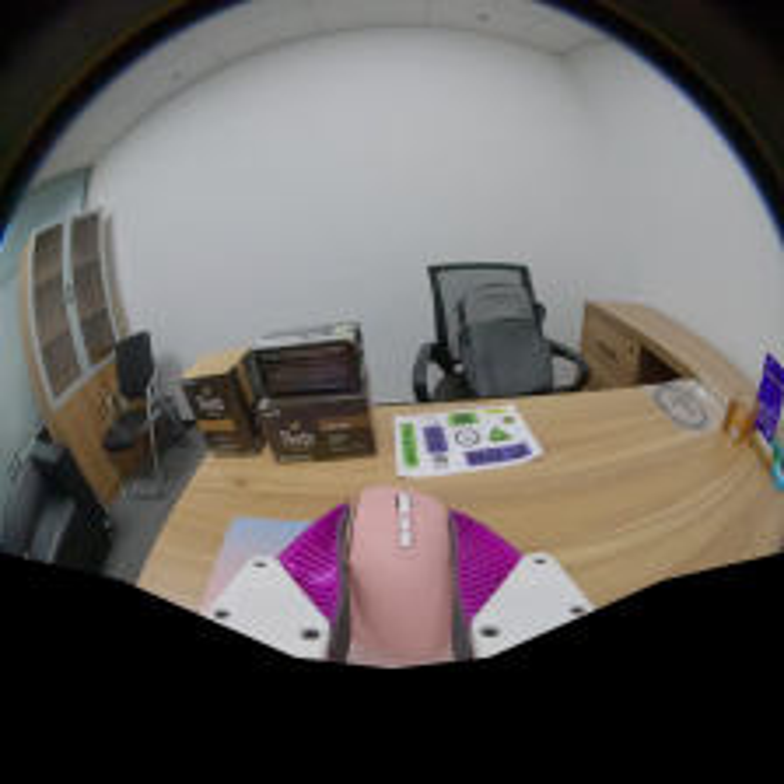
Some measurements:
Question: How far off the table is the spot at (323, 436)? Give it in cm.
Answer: Its height is 4.7 cm.

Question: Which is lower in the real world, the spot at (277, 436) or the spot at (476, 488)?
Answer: The spot at (476, 488) is lower.

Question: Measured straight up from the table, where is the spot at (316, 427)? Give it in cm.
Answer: It's 6.2 cm up.

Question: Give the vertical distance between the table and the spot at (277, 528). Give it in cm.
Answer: It's 0.0 cm up.

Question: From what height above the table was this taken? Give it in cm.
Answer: It's 28.1 cm up.

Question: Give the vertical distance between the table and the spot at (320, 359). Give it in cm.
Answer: It's 14.9 cm up.

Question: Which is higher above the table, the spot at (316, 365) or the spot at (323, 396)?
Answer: It's the spot at (316, 365).

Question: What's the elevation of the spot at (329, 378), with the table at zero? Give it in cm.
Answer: It's 12.4 cm up.

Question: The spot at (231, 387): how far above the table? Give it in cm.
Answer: Its height is 12.5 cm.

